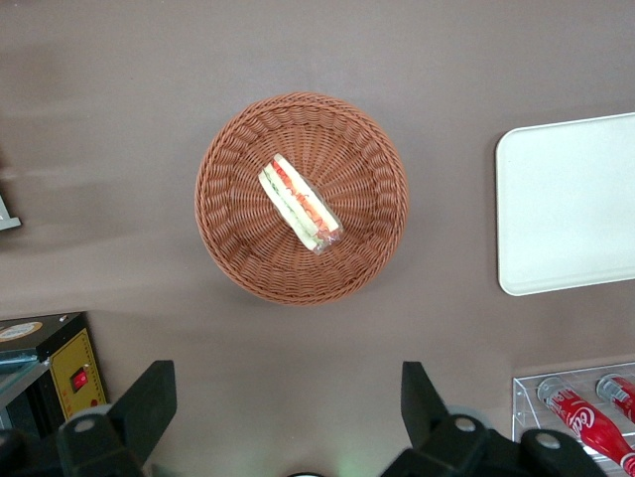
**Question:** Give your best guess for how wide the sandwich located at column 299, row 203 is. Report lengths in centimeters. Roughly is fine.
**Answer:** Approximately 5 cm.

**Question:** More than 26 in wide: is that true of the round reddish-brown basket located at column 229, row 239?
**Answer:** No.

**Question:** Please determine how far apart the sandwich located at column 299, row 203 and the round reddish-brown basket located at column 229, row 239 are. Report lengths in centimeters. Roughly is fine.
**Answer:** Approximately 14 cm.

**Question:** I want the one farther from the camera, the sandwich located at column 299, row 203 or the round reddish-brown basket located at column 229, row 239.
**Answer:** The round reddish-brown basket.

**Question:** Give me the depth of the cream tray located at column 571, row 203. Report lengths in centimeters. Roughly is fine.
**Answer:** Approximately 60 cm.

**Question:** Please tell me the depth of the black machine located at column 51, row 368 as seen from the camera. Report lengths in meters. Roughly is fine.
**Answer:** Approximately 0.51 m.

